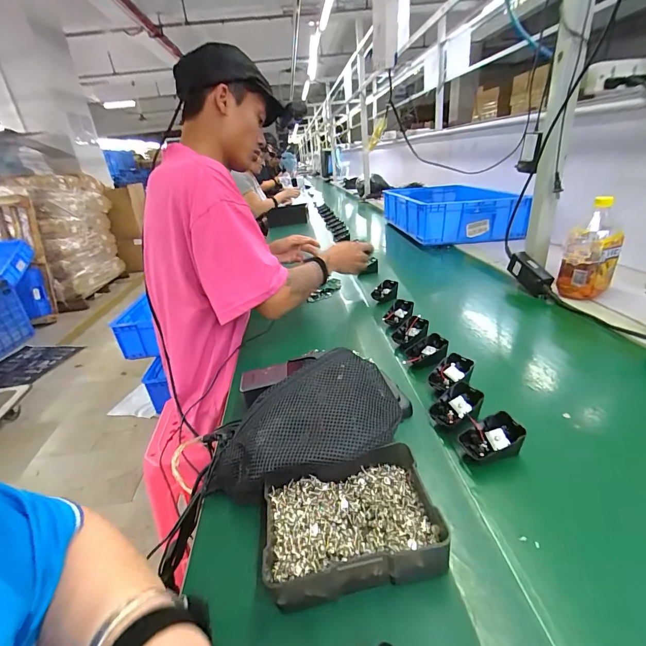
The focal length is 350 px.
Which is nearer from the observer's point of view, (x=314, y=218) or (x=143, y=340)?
(x=143, y=340)

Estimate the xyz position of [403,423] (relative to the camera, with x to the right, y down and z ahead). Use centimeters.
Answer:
(10.8, 13.6, 46.7)

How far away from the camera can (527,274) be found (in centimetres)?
79.5

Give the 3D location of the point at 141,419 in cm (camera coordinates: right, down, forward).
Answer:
(-90.1, 47.8, 172.6)

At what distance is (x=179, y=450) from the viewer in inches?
24.16

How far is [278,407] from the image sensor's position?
0.41m

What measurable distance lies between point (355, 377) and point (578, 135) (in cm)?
101.8

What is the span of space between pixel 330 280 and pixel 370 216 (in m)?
1.15

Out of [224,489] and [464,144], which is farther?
[464,144]

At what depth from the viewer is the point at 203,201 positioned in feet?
1.92

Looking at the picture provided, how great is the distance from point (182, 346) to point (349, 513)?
535 millimetres

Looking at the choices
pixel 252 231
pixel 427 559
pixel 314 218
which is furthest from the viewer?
pixel 314 218

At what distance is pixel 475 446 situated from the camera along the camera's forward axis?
1.367 ft

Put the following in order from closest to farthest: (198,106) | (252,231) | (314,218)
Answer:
(252,231) → (198,106) → (314,218)

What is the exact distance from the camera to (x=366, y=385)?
16.95 inches

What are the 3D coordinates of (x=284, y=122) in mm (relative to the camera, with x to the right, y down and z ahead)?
(-93, -481, 831)

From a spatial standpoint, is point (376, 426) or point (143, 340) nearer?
point (376, 426)

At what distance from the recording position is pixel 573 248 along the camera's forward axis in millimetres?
708

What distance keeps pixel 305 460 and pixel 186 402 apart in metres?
0.49

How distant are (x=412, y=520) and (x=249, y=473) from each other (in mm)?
172

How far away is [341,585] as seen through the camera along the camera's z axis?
292 millimetres

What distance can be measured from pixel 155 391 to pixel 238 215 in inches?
28.57

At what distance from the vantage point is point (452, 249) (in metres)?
1.20
